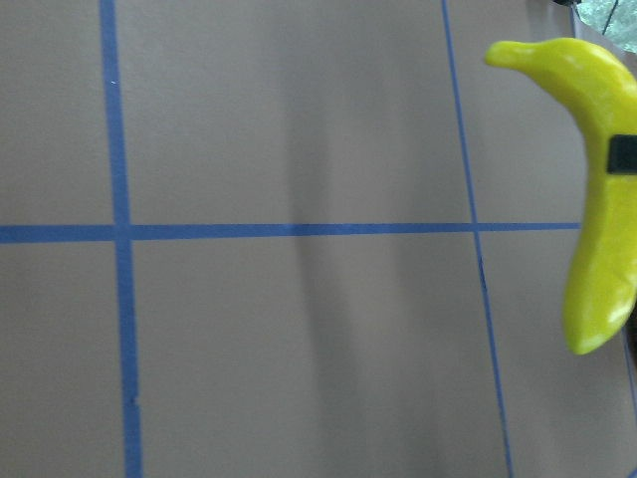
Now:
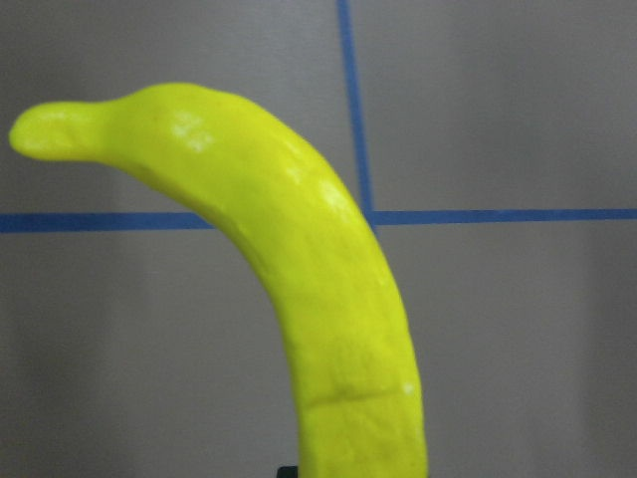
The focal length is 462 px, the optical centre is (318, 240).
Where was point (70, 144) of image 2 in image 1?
moved
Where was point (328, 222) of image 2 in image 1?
moved
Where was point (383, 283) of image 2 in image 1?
moved
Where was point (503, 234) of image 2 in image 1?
[169, 236]
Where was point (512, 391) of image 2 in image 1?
[182, 415]
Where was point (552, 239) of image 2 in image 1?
[234, 242]
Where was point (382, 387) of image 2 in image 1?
moved
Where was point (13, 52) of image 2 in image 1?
out of view
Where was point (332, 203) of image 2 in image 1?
moved
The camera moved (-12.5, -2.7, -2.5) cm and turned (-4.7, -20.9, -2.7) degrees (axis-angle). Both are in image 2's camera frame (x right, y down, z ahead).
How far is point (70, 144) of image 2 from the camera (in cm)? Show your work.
Same point in image 1: it moved, so can't triangulate
Depth ≈ 12.9 cm
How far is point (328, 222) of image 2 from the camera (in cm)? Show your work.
Same point in image 1: it moved, so can't triangulate
Depth ≈ 11.6 cm
